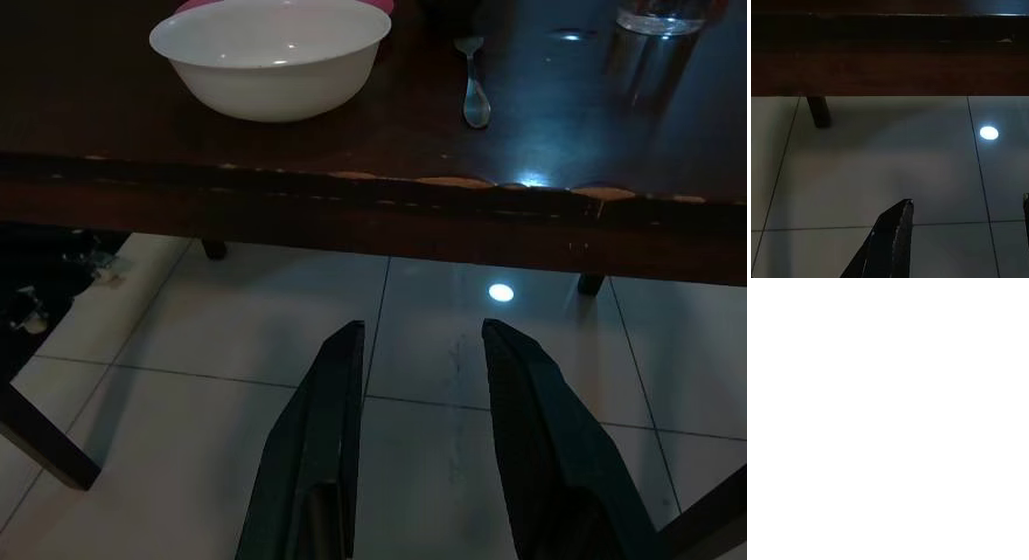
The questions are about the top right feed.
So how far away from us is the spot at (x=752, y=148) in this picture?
Estimated at 1.163 m.
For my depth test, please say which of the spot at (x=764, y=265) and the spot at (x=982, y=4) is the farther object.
The spot at (x=764, y=265) is further away.
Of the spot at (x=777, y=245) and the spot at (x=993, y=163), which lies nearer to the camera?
That would be the spot at (x=777, y=245).
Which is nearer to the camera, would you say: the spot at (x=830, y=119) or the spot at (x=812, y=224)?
The spot at (x=812, y=224) is in front.
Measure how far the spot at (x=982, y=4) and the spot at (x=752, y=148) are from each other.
Around 1.033 m.
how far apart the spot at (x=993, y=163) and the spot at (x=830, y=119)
Straight line: 0.530 m.
